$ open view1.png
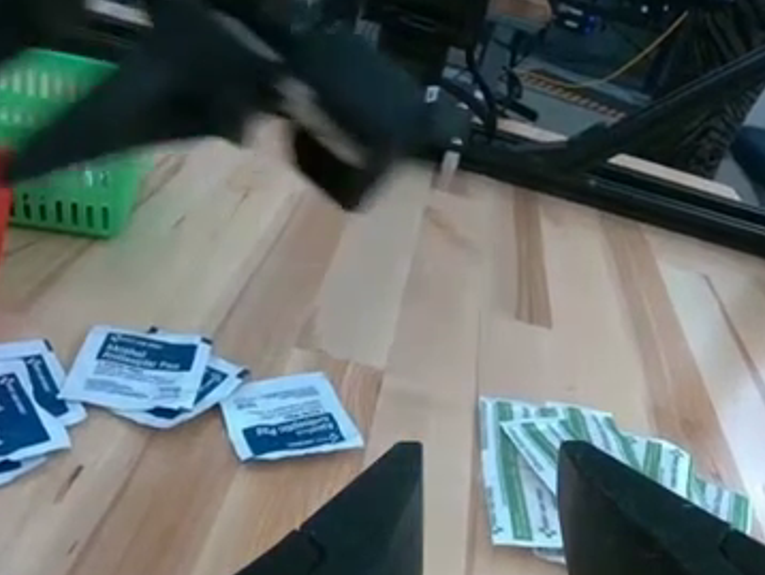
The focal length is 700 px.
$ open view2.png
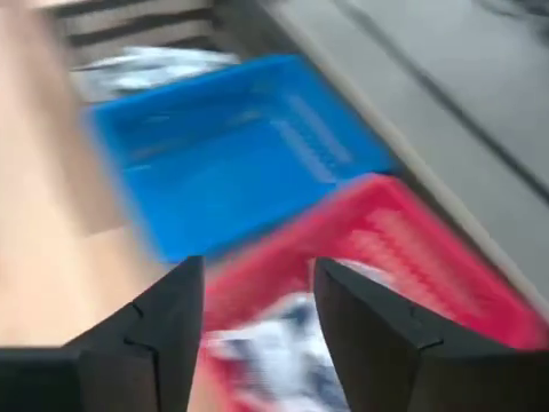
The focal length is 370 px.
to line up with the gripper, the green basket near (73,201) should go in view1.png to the right.
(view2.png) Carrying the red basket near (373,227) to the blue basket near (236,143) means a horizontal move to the left in the frame.
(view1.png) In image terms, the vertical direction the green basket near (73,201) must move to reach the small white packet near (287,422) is down.
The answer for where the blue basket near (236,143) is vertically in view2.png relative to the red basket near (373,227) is up.
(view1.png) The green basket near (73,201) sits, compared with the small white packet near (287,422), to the left in the photo.
